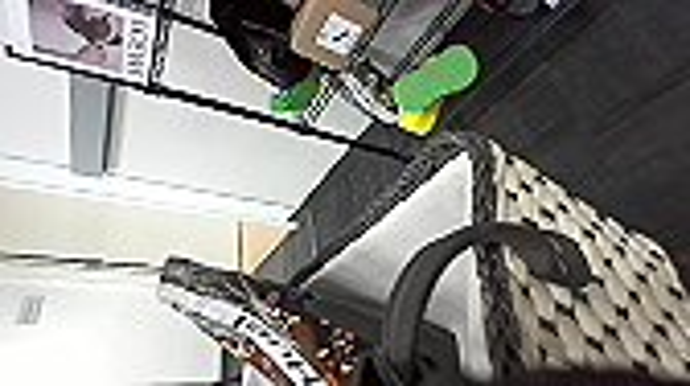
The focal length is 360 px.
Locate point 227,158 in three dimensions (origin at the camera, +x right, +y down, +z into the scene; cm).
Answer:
(-51.1, -18.3, 171.4)

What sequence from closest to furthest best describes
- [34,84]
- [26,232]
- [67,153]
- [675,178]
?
1. [675,178]
2. [34,84]
3. [67,153]
4. [26,232]

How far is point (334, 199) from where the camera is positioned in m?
2.035

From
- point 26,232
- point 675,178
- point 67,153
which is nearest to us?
point 675,178

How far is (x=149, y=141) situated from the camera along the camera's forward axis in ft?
5.119

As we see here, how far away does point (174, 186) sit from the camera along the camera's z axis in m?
1.830

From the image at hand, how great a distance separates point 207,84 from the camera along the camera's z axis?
1333 millimetres

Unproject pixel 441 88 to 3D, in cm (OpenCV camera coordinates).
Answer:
(29.4, -29.8, 98.8)

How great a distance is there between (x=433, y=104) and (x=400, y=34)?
0.329 metres

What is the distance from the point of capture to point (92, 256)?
2650 mm

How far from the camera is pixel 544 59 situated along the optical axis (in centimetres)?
105.5

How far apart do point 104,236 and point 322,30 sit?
2.397 metres

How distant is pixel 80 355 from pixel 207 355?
0.850m

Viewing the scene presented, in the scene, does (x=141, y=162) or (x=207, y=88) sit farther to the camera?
(x=141, y=162)

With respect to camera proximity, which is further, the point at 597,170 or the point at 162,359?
the point at 162,359

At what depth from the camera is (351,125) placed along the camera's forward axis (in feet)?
5.295

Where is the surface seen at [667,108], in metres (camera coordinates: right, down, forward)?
(0.730, -0.192, 0.781)

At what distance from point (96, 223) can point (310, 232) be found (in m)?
1.431

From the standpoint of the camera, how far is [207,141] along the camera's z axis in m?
1.607

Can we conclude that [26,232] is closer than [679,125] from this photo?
No

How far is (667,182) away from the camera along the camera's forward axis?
0.759m

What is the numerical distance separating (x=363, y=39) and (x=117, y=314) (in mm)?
2735

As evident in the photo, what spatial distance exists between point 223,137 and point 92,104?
496 mm
